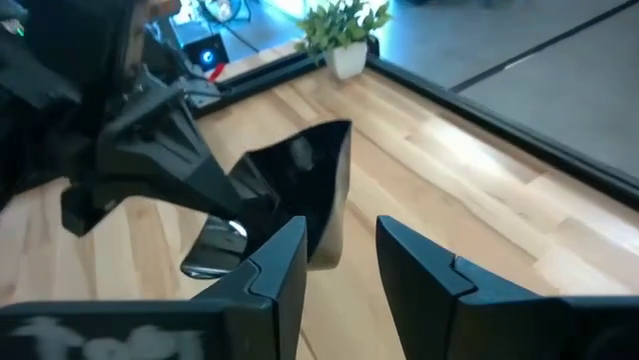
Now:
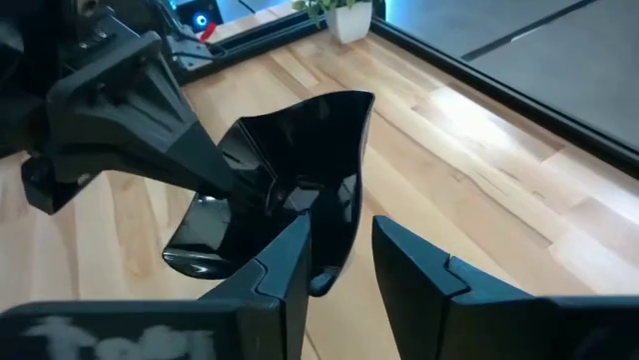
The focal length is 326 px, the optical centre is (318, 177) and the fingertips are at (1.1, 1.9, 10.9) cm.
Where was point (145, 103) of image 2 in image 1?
[169, 140]
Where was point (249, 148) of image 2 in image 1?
[254, 178]
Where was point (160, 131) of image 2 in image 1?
[181, 163]
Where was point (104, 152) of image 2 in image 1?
[135, 181]
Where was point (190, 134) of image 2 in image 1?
[204, 166]
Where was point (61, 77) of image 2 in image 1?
[107, 121]
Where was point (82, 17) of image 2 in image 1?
[127, 76]
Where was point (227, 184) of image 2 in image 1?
[235, 208]
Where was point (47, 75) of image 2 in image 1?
[94, 120]
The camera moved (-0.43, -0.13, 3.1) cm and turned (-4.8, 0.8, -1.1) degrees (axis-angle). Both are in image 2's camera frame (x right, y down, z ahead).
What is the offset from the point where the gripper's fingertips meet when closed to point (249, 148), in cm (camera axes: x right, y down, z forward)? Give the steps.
In image 1: (254, 178)
Lens distortion: small
Corrected for the turn = (254, 178) rotated by (4.8, -0.8, 1.1) degrees = (249, 149)
Shift in y = 149 - 148 = 1 px, too small to triangulate
Depth ~ 17.6 cm
Right of the camera = (x - centre x) * depth / focal length = (249 - 318) * 17.6 / 326 = -3.7 cm
Down from the camera = (y - centre y) * depth / focal length = (148 - 177) * 17.6 / 326 = -1.6 cm
Offset = (right, down, depth) - fingertips = (-3.7, -1.6, 17.6) - (1.1, 1.9, 10.9) = (-4.8, -3.5, 6.7) cm
Between the fingers? no
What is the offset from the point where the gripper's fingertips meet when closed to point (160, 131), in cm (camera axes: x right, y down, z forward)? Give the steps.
In image 1: (181, 163)
Lens distortion: small, but there's too little parallax to triangulate reliably
Depth ~ 15.0 cm
Right of the camera = (x - centre x) * depth / focal length = (160 - 318) * 15.0 / 326 = -7.3 cm
Down from the camera = (y - centre y) * depth / focal length = (131 - 177) * 15.0 / 326 = -2.1 cm
Offset = (right, down, depth) - fingertips = (-7.3, -2.1, 15.0) - (1.1, 1.9, 10.9) = (-8.4, -4.0, 4.1) cm
Between the fingers? no
